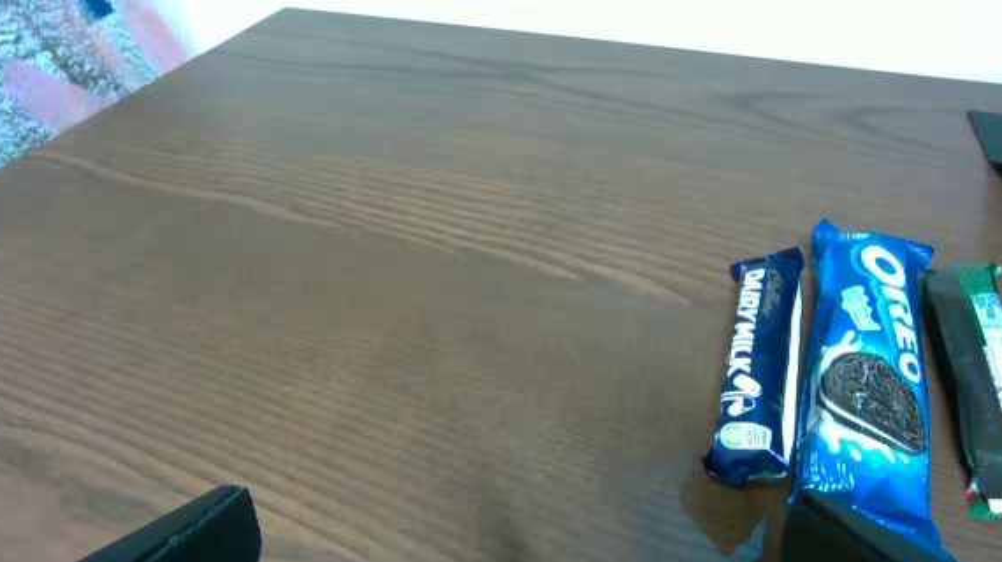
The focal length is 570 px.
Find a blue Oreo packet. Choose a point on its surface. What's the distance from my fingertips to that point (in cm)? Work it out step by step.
Where the fingertips would meet: at (508, 518), depth ≈ 9.5 cm
Blue Oreo packet: at (864, 455), depth ≈ 20.1 cm
Ahead = object depth - fingertip depth = 20.1 - 9.5 = 10.6 cm
Right of the fingertips ≈ 12.5 cm
Down from the fingertips ≈ 1.6 cm
Straight-line distance = √(ahead² + right² + down²) = √(10.6² + 12.5² + 1.6²) = 16.5 cm
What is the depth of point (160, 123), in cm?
47.4
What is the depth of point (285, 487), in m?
0.243
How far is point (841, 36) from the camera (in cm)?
50.5
